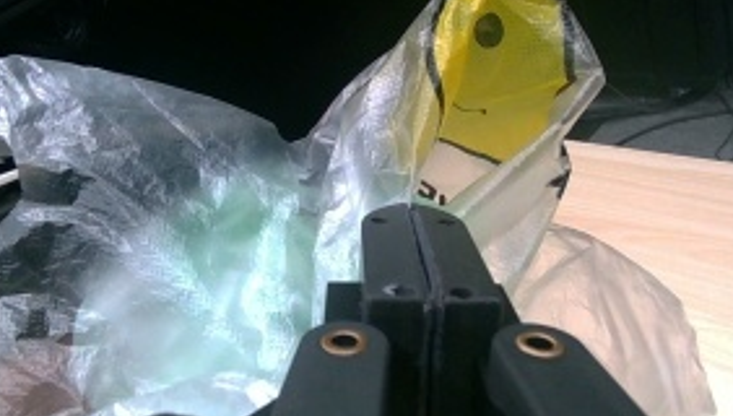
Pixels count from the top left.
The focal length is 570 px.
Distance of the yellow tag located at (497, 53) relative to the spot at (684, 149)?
approximately 164 cm
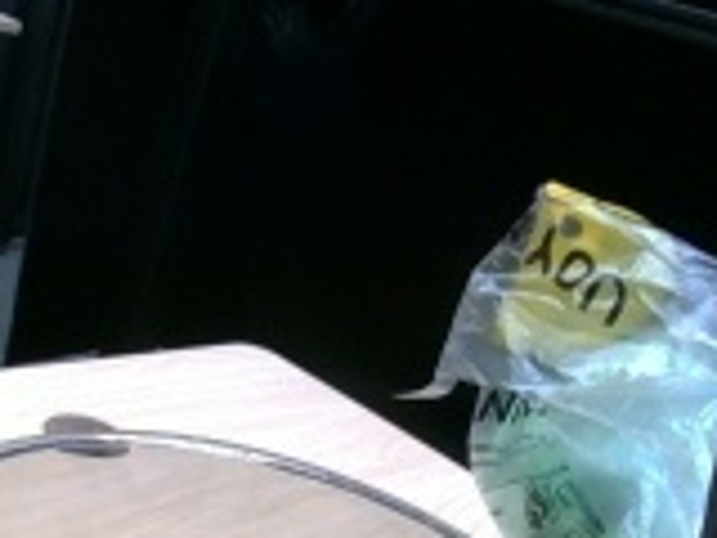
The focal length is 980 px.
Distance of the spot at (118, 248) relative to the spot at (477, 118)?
approximately 69 cm
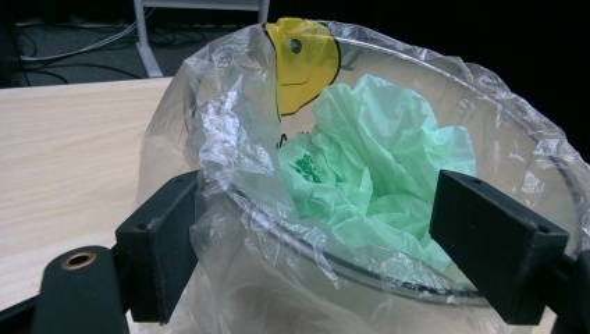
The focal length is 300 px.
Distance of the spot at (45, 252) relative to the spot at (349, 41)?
approximately 26 cm
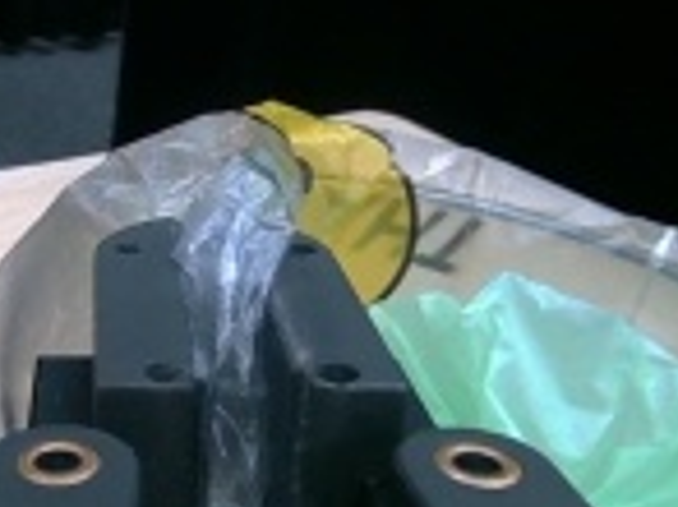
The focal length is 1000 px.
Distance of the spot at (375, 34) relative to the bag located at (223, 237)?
approximately 160 cm
